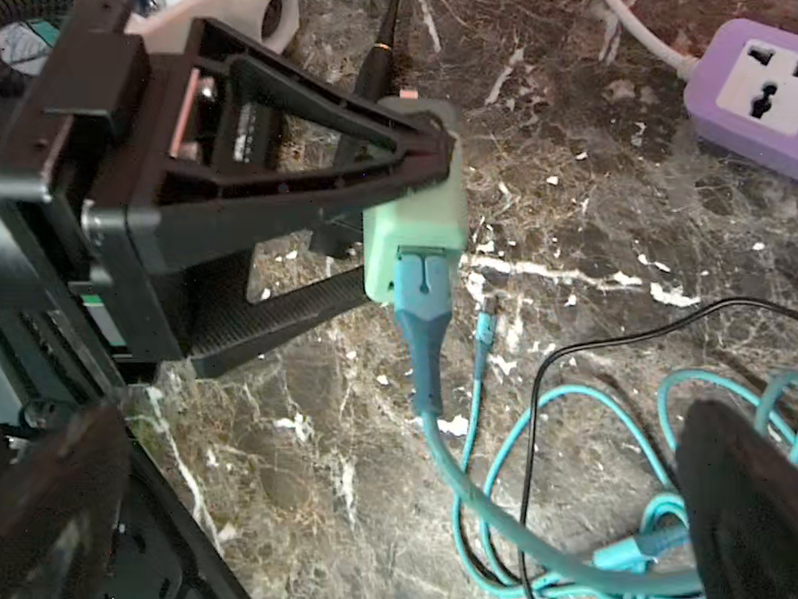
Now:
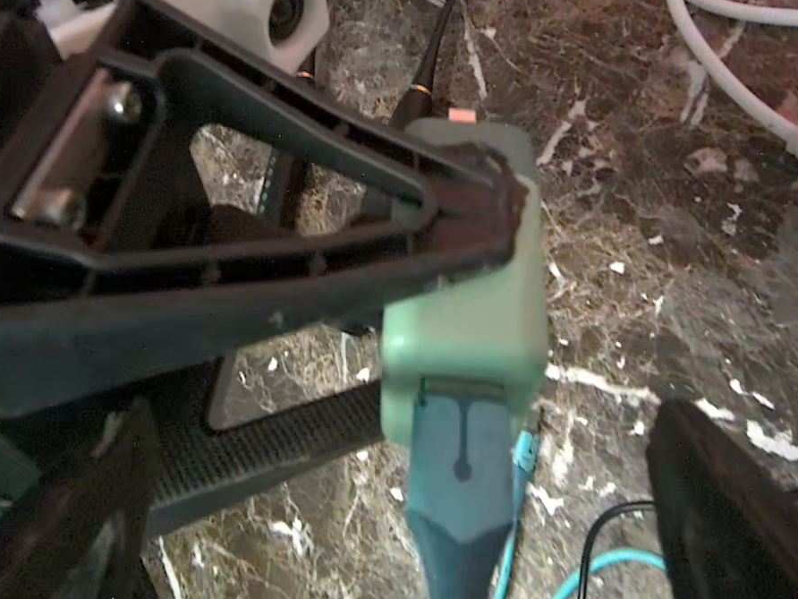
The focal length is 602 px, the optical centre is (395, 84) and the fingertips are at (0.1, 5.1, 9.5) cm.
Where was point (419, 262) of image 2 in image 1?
[398, 179]
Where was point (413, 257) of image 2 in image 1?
[394, 177]
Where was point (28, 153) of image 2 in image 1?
[166, 121]
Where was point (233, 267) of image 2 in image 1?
[295, 183]
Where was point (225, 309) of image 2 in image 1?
[295, 205]
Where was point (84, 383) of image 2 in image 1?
[213, 251]
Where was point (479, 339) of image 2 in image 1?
[431, 222]
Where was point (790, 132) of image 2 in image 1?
[679, 62]
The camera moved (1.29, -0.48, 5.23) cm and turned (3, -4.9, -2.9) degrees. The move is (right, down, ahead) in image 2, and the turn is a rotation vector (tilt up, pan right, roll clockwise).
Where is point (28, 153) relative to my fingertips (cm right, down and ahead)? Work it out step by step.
Match in image 1: (166, 121)
Lens distortion: small
Without the rotation = (166, 121) rotated by (-3, 4.9, 2.9) degrees = (220, 141)
Disparity in x = 220 - 28 = 192 px
Pixels from centre = 220 - 395 = -175 px
Depth = (focal length * move right - pixels from centre * move ahead) / disparity = (602 * 1.29 - (-175) * 5.23) / 192 = (776.58 - (-915.25)) / 192 = 1691.83 / 192 = 8.8 cm
Right of the camera = (x - centre x) * depth / focal length = (28 - 395) * 8.8 / 602 = -5.4 cm
Down from the camera = (y - centre y) * depth / focal length = (153 - 84) * 8.8 / 602 = 1.0 cm
From the fingertips = (right, down, depth) - fingertips = (-5.4, 1.0, 8.8) - (0.1, 5.1, 9.5) = (-5.5, -4.1, -0.7) cm
Would the fingertips close on that exact spot? no
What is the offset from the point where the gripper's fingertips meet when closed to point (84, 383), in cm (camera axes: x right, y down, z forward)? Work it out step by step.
Match in image 1: (213, 251)
Lens distortion: small
Without the rotation = (213, 251) rotated by (-3, 4.9, 2.9) degrees = (257, 273)
Disparity in x = 257 - 84 = 173 px
Pixels from centre = 257 - 395 = -138 px
Depth = (focal length * move right - pixels from centre * move ahead) / disparity = (602 * 1.29 - (-138) * 5.23) / 173 = (776.58 - (-721.74)) / 173 = 1498.32 / 173 = 8.7 cm
Right of the camera: about -4.5 cm
Down from the camera: about 4.0 cm
From the fingertips = (right, down, depth) - fingertips = (-4.5, 4.0, 8.7) - (0.1, 5.1, 9.5) = (-4.6, -1.1, -0.8) cm
Would the fingertips close on that exact spot? maybe
